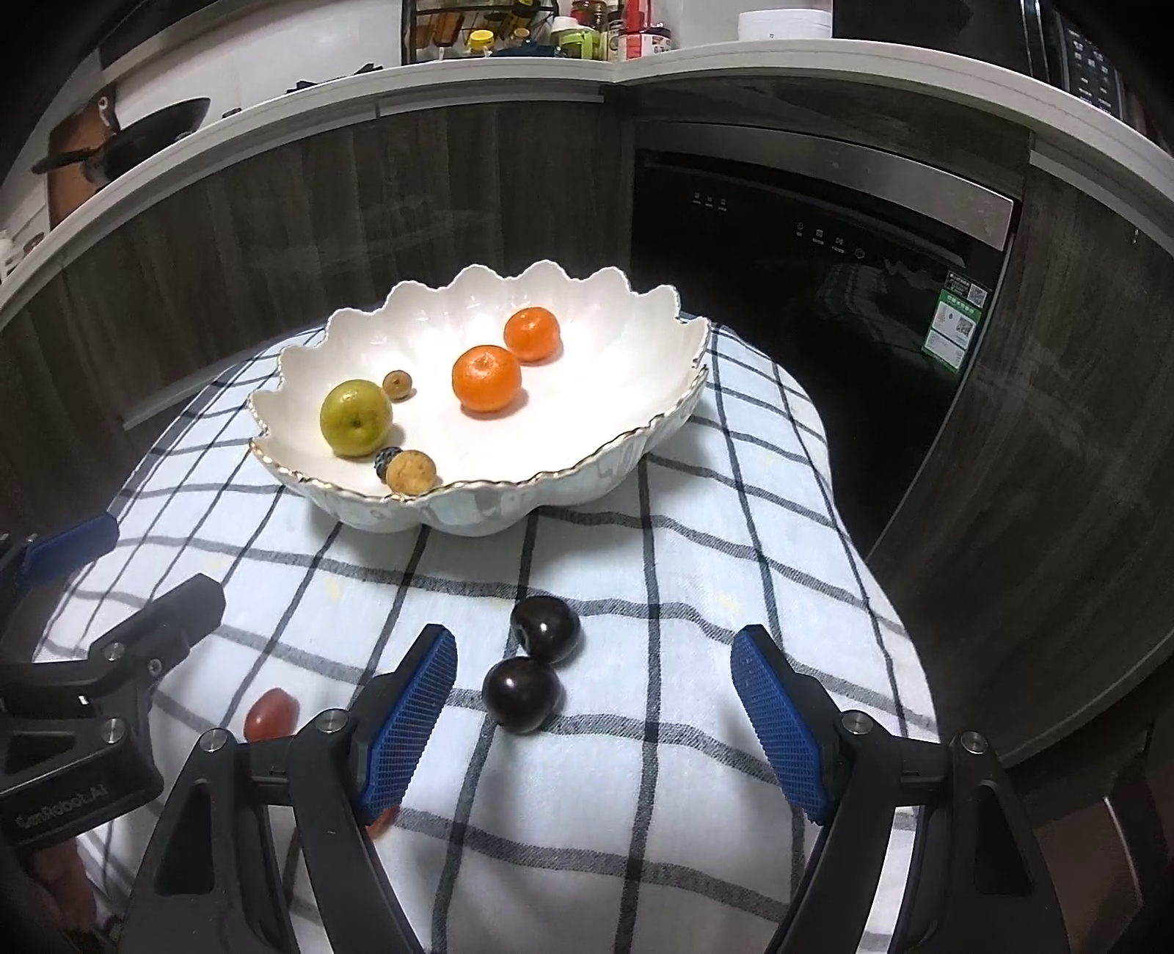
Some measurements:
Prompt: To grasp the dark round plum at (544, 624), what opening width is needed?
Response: 2.4 cm

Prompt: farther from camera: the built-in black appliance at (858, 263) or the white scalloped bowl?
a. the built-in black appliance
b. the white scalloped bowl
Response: a

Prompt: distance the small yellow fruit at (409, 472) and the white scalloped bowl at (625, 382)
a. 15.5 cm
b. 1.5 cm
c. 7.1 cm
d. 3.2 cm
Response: a

